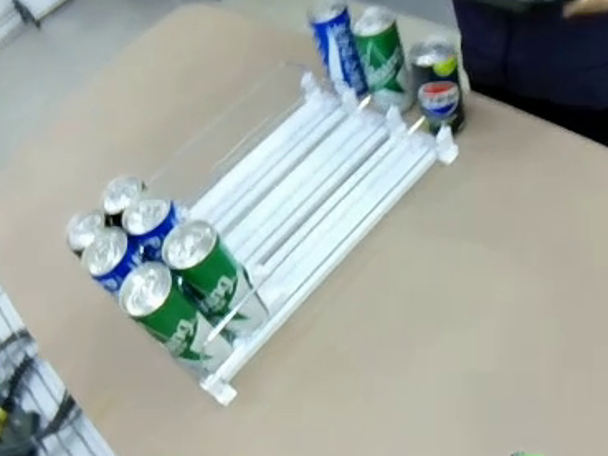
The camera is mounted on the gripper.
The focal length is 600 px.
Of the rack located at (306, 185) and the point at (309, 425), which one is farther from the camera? rack located at (306, 185)
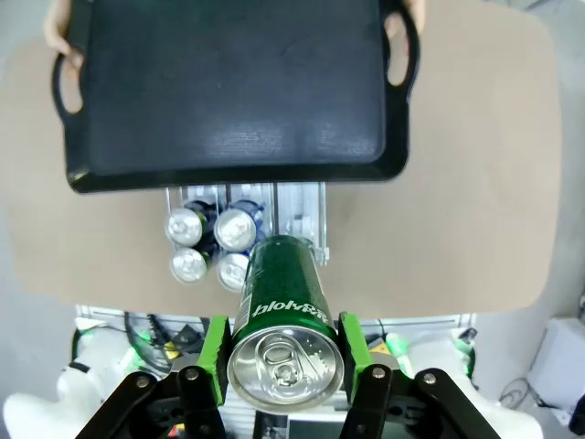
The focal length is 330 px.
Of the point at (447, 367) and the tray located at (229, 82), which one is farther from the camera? point at (447, 367)
